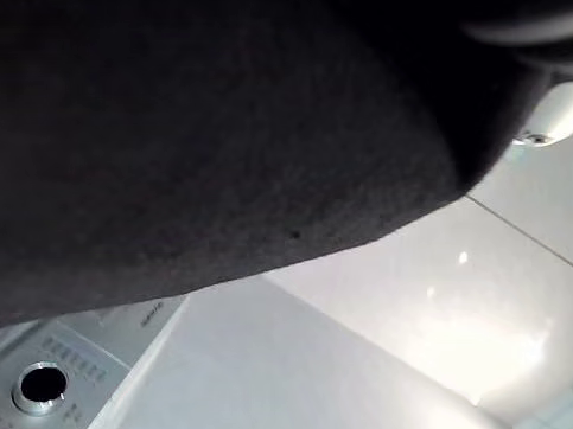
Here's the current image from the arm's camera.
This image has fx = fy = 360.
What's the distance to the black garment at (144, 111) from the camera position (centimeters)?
5.3 centimeters

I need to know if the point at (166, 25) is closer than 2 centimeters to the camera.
no

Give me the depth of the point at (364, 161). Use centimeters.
7.0 centimeters

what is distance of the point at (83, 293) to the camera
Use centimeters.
7.9 centimeters

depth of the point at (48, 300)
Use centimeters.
8.2 centimeters

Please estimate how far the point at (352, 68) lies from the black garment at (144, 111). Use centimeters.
3.4 centimeters

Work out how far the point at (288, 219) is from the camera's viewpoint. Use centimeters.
6.9 centimeters

